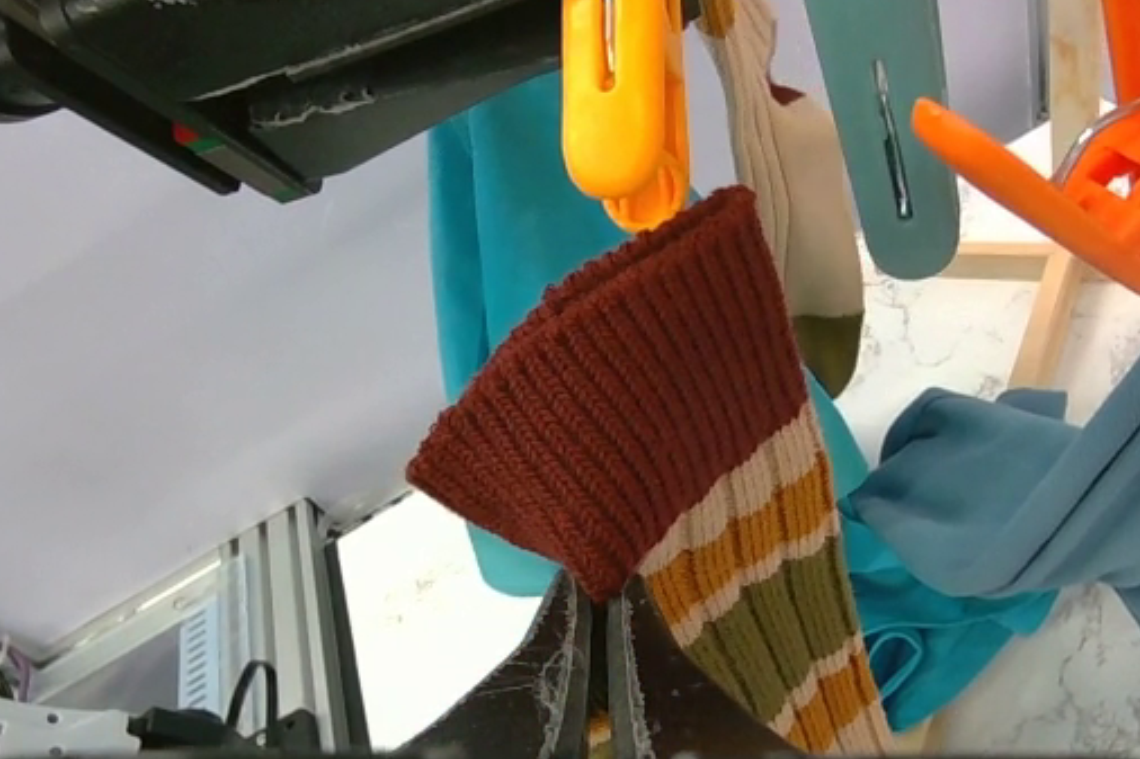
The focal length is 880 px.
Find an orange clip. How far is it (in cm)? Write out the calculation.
Pixel: (622, 66)
Opposite edges: (562, 82), (683, 82)
Apparent span = 683 - 562 = 121 px
Physical span ~ 1.7 cm
Depth = focal length * physical span / apparent span = 880 * 1.7 / 121 = 12.4 cm
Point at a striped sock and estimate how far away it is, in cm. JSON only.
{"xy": [663, 404], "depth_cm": 13.4}
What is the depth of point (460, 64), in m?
0.14
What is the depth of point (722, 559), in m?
0.15
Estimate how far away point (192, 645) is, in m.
0.71
